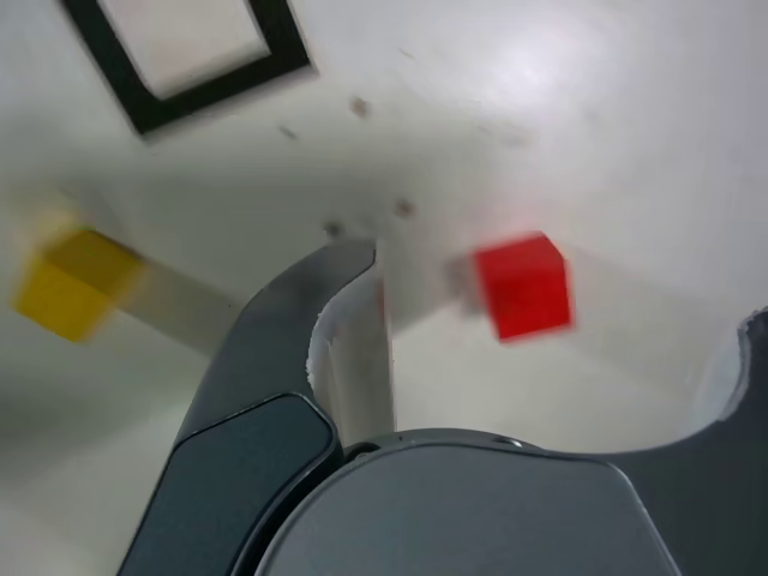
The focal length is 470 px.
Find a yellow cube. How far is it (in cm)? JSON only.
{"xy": [81, 276], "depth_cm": 23.7}
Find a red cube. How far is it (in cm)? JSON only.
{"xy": [521, 273], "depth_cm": 23.7}
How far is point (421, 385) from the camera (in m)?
0.311
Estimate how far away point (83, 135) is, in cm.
23.2
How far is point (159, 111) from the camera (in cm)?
22.7
